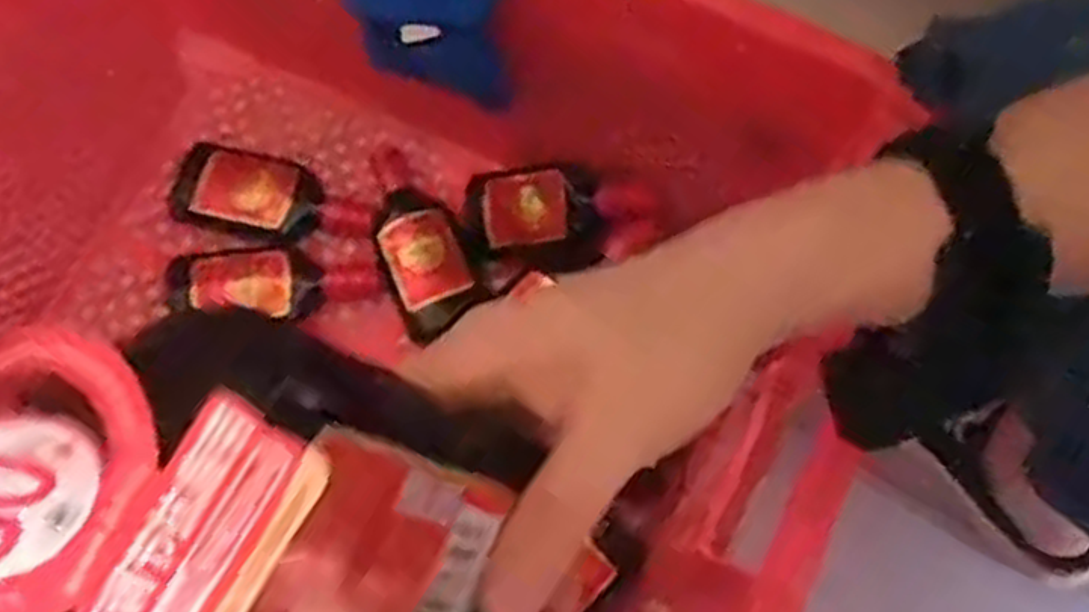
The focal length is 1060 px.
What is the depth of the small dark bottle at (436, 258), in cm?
83.9
